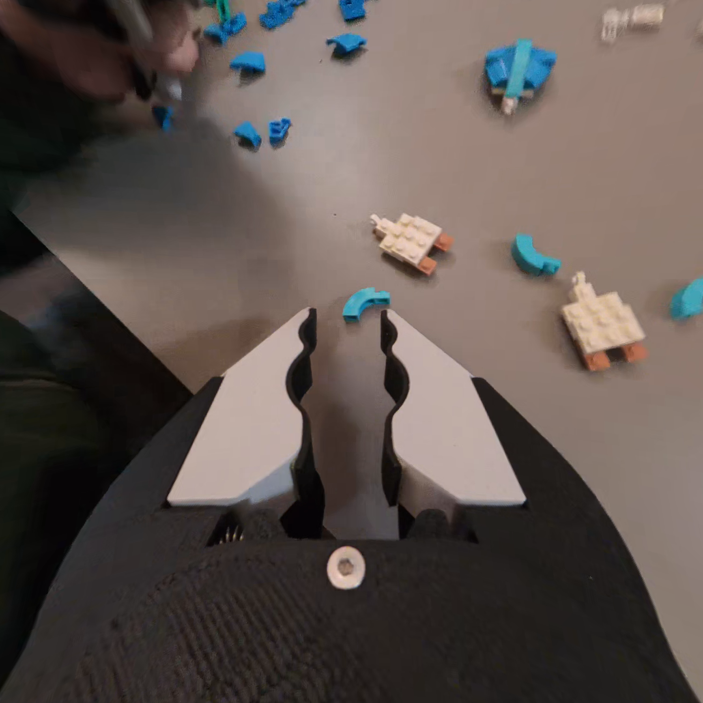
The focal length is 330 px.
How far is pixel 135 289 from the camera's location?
196mm

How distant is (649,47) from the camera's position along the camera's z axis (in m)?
0.198

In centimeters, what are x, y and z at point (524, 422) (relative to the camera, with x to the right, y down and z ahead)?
(4.3, 1.7, 8.1)

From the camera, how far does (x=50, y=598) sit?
2.03 inches

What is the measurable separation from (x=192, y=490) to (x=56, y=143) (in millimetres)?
287

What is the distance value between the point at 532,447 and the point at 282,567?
0.188 feet

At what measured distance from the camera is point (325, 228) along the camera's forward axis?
0.631 ft

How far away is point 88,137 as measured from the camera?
237 millimetres

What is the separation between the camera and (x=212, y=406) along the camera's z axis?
0.281 ft

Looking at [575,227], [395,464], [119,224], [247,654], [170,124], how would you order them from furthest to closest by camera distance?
1. [170,124]
2. [119,224]
3. [575,227]
4. [395,464]
5. [247,654]

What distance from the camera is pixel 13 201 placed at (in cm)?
22.7

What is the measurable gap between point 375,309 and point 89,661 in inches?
6.05

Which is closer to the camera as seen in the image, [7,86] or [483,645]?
[483,645]

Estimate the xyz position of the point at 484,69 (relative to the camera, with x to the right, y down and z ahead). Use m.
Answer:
(0.088, -0.187, 0.210)

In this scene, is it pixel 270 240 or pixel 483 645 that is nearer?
pixel 483 645

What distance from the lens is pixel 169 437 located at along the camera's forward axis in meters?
0.077

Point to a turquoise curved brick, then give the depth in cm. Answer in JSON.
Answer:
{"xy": [366, 304], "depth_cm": 17.3}

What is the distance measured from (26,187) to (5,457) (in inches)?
7.39
